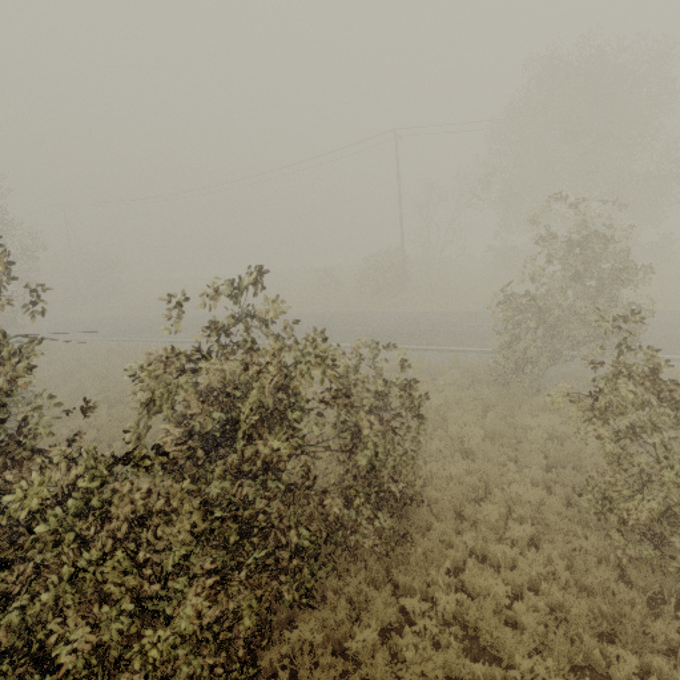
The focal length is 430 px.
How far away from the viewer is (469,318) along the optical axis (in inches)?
929

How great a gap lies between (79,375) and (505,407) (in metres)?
19.9

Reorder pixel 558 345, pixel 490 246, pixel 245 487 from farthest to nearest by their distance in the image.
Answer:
1. pixel 490 246
2. pixel 558 345
3. pixel 245 487

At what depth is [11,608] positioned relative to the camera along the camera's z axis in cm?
414

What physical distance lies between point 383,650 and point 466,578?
5.76ft

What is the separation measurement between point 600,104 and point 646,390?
76.9 ft

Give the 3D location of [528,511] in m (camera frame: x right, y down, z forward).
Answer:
(3.77, 3.42, 9.20)

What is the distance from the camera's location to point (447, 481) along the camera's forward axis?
10.5 metres

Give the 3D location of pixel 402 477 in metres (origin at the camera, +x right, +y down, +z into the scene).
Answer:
(1.12, 2.49, 8.17)

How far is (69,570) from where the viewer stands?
384 cm

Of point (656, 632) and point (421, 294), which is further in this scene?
point (421, 294)

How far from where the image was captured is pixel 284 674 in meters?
6.47

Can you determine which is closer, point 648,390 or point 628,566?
point 648,390

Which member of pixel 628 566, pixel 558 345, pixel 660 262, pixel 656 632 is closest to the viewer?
pixel 656 632

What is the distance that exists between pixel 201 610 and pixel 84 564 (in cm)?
116

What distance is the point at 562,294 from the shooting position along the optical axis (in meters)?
13.2

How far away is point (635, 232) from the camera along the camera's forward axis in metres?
24.3

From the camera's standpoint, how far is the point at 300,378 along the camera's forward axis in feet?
18.8

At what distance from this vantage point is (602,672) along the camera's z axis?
6.54 m

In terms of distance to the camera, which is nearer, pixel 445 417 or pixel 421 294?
pixel 445 417

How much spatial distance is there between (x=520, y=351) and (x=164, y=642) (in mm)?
12609

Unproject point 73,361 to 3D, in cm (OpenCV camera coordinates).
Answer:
(-1522, 118, 2331)

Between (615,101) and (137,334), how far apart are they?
107 feet
